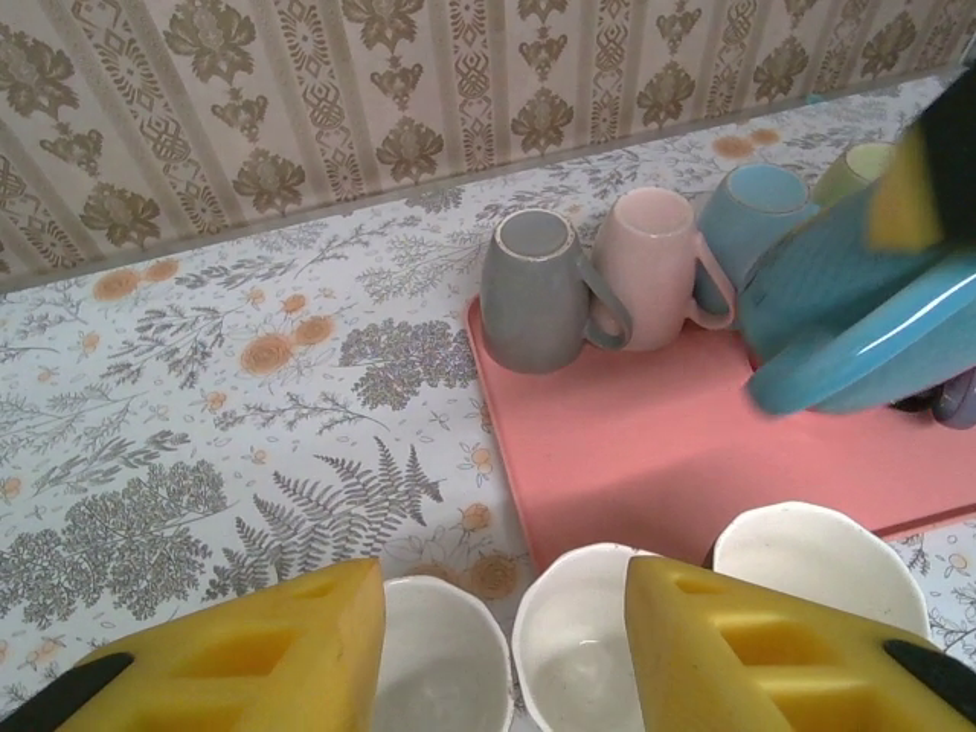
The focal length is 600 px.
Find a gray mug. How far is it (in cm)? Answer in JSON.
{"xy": [534, 292], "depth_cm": 38.6}
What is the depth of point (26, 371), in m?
0.476
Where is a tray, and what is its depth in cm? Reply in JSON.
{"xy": [656, 459], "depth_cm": 39.7}
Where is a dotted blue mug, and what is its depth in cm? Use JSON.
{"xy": [854, 298], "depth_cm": 19.4}
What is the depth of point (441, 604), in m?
0.248
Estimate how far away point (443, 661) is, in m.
0.269
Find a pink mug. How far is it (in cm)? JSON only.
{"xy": [656, 267], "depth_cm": 39.5}
